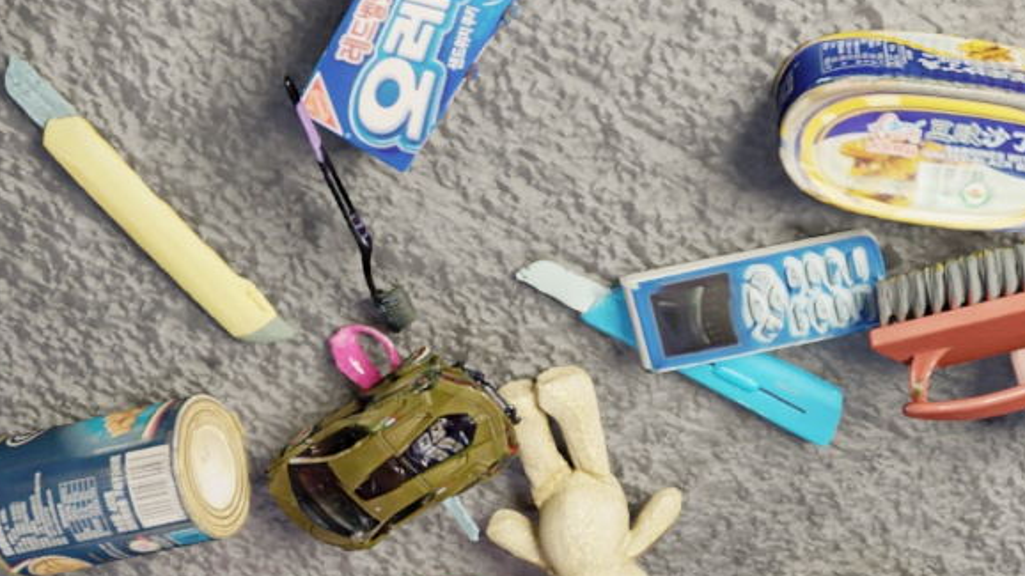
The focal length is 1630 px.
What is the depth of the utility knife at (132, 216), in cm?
76.3
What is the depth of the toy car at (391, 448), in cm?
80.3
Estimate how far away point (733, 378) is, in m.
0.798
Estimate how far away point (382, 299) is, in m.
0.723
